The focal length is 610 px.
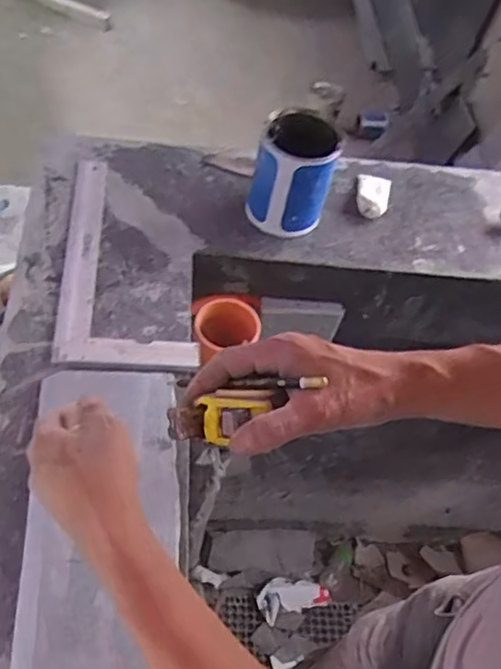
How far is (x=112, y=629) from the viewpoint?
1.604ft

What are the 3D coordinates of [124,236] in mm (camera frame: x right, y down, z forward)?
(-170, -128, 820)

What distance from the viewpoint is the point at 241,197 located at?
906 millimetres

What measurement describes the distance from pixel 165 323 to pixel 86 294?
10.5cm

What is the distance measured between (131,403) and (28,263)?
0.258 meters

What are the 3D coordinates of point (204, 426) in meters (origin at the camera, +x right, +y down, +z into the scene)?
(-0.034, 0.068, 0.442)

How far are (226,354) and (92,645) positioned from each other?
0.276 metres

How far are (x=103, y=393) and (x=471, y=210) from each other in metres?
0.614

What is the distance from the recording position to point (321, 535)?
183.2 cm

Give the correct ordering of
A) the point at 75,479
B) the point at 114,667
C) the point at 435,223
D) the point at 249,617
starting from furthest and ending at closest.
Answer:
1. the point at 249,617
2. the point at 435,223
3. the point at 114,667
4. the point at 75,479

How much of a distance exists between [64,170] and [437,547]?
61.93 inches

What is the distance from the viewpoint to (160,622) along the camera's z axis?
0.310m

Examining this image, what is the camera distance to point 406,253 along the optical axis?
891 mm

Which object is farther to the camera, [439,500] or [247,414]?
[439,500]

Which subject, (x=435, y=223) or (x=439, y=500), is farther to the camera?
(x=439, y=500)

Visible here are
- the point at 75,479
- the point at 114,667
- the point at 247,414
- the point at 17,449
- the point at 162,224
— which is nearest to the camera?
the point at 75,479

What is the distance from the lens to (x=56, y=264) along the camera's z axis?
2.559 feet

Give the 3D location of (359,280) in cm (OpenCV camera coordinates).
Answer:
(14.6, -7.0, 88.4)

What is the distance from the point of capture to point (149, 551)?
33.6cm

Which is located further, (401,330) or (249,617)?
(249,617)

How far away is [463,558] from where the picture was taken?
186.9 cm

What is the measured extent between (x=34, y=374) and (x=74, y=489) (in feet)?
1.145

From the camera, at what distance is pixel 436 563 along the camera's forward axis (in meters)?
1.848
